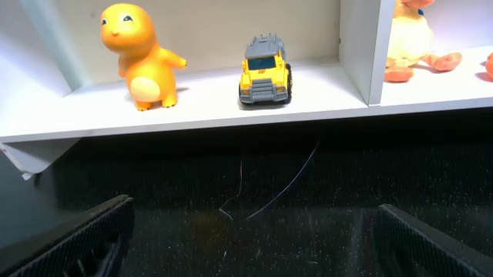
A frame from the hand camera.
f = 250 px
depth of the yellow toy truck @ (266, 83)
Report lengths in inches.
11.2 inches
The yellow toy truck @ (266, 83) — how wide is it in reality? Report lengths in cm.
5.8 centimetres
